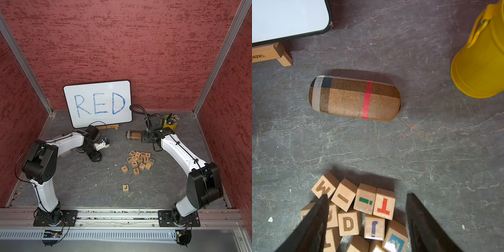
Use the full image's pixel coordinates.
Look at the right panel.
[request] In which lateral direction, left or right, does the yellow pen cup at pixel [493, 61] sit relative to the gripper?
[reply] Right, no doubt.
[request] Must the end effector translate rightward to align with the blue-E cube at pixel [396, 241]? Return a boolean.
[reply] True
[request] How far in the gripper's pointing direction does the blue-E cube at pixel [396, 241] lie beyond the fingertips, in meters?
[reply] 0.049 meters or so.
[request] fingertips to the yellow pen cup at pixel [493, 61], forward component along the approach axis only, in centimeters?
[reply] 12.0 centimeters.
